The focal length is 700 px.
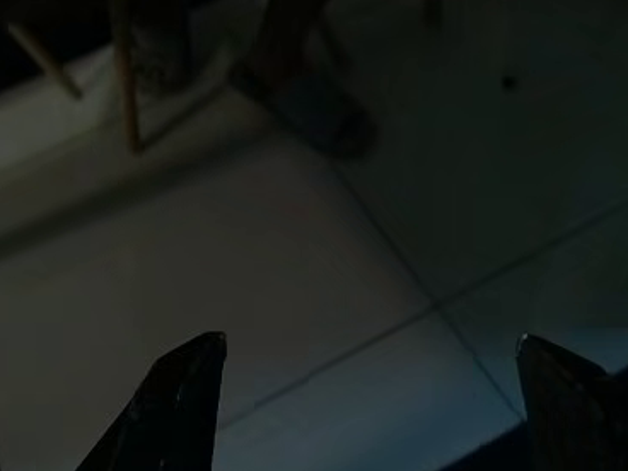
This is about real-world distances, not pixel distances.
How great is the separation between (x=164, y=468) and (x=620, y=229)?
3.151 feet

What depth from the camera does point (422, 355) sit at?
871 millimetres

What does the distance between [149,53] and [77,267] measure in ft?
1.36

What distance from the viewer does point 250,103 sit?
1.16 m

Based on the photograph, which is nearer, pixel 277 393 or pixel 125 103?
pixel 277 393

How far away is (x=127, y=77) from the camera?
107.3cm

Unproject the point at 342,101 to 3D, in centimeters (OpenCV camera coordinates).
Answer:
(4.3, -19.7, 104.1)

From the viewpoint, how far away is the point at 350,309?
0.92m

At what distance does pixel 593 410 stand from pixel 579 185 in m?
0.97

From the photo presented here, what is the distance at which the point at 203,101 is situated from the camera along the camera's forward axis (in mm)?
1176

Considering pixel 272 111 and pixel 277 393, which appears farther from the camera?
pixel 272 111

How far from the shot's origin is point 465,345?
2.860 feet

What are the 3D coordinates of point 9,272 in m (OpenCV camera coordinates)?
(-0.443, 0.054, 1.011)

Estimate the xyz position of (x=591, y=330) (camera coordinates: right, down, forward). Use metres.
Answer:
(0.347, 0.119, 0.862)

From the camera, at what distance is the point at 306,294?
0.94m

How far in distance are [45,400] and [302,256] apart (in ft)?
1.27

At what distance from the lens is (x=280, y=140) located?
1.10 metres

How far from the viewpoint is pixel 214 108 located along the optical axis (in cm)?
116.5

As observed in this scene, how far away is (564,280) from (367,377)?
288 mm

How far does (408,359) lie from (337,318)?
10.9 centimetres
